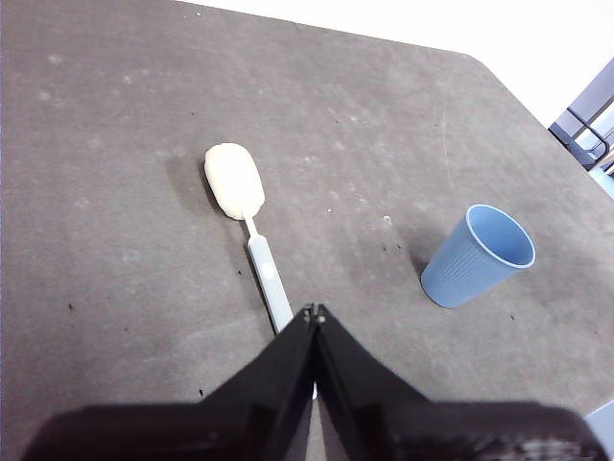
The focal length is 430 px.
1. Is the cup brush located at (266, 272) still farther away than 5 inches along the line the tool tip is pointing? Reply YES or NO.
YES
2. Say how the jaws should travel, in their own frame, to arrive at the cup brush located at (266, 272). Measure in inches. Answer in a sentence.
In the end effector's own frame, reaching the cup brush located at (266, 272) takes a move of 1.8 inches left, 4.4 inches down and 10.3 inches forward.
